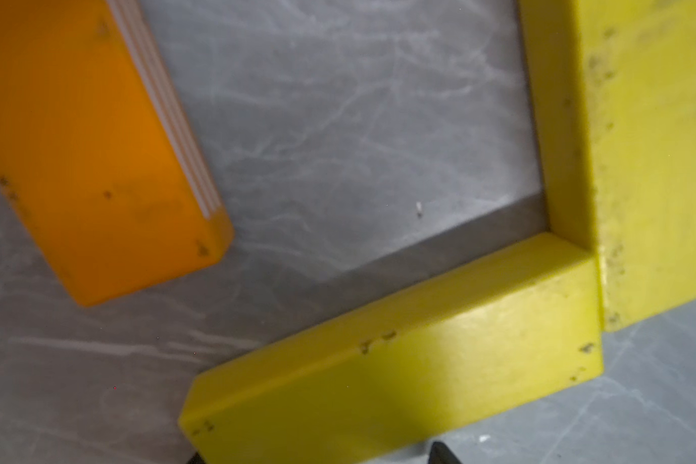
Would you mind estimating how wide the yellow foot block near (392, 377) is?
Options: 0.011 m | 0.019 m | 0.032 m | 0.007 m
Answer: 0.032 m
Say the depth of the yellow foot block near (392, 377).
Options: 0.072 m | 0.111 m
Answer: 0.072 m
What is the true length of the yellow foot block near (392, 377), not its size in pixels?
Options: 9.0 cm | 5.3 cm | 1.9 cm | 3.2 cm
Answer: 9.0 cm
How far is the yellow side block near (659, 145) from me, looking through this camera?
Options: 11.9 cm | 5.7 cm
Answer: 5.7 cm
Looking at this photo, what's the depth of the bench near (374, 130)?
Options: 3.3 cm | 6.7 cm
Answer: 6.7 cm
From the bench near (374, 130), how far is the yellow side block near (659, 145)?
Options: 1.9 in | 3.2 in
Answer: 1.9 in
